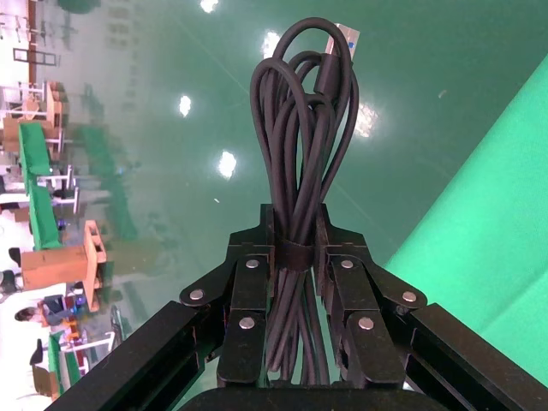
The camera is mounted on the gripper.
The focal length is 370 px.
Input: Depth reading at the spot at pixel (248,315)?
[A] 0.03 m [B] 0.02 m [C] 0.10 m [D] 0.06 m
Output: C
Input: depth of the spot at pixel (389,243)
[A] 0.86 m [B] 0.49 m
Output: B
Input: Tell me how far into the scene the spot at pixel (480,26) sits, measured from the camera.
[A] 0.38 m [B] 0.18 m
Output: A
Input: Could you estimate how far the spot at pixel (403,143) is from the camera?
[A] 2.09 m [B] 0.22 m [C] 0.98 m [D] 0.46 m
Output: D
